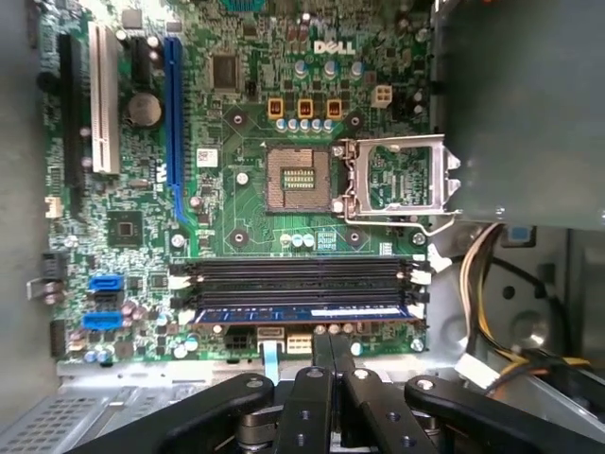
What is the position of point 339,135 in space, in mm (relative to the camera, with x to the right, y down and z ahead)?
(24, -62, 242)

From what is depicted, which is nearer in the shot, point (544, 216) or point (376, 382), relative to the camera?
point (376, 382)

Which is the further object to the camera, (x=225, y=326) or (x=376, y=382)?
(x=225, y=326)

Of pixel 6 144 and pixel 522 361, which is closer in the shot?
pixel 6 144

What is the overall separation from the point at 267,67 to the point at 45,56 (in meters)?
0.14

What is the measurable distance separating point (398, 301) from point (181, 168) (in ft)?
0.53

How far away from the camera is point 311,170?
241 mm

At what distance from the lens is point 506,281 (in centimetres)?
26.6

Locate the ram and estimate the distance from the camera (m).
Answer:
[303,313], 0.231 m

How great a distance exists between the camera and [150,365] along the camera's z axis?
0.25m

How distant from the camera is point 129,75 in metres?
0.23

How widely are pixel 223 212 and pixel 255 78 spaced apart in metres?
0.09

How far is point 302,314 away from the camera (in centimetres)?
23.0

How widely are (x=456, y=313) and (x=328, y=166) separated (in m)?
0.14

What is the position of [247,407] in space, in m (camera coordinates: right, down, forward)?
(-0.015, 0.048, 0.101)

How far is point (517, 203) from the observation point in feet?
0.56

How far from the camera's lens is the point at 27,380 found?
218 mm

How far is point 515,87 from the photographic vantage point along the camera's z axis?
0.17 metres
